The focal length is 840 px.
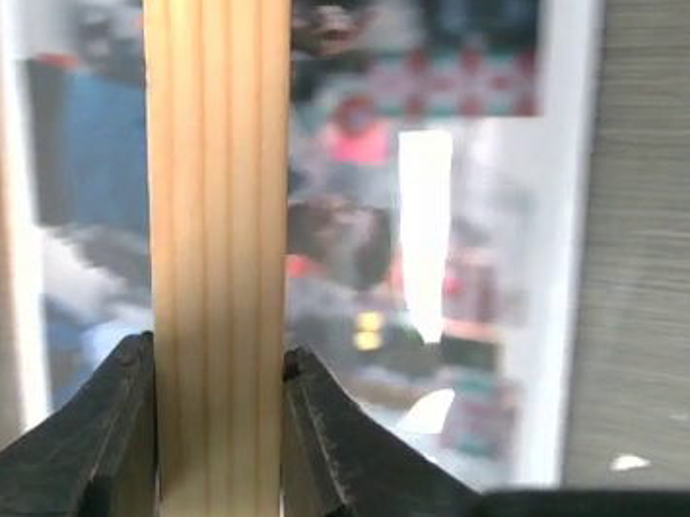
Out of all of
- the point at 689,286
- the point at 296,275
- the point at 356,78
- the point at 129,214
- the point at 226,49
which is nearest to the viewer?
the point at 226,49

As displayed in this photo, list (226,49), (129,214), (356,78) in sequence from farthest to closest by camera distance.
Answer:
(129,214) → (356,78) → (226,49)

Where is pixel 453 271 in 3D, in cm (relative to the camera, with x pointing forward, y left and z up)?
(34.6, -4.3, -0.5)

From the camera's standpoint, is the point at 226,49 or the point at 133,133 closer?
the point at 226,49

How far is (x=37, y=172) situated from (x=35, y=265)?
5.3 centimetres

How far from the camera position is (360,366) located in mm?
374

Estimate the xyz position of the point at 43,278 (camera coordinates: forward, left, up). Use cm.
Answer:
(45.1, 16.7, -1.1)

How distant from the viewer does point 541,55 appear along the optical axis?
31.4 centimetres

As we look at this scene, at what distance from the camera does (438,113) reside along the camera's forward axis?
33.4 centimetres

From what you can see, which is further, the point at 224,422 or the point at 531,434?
the point at 531,434

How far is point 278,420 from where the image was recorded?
130 mm

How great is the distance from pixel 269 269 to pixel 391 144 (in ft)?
0.752

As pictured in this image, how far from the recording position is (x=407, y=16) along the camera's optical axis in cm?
33.1

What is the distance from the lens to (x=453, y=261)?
1.131 feet

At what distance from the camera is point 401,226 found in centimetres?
35.1

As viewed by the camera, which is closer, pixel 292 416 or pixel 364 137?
pixel 292 416

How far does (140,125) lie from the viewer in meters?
0.399

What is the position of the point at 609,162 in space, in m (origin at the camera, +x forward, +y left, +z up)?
(0.314, -0.093, 0.034)

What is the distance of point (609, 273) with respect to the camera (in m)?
0.323

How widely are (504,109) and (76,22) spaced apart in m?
0.216

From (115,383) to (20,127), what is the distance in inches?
14.22

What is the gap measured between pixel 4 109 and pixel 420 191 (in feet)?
0.783

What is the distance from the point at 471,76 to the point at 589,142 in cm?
4.9
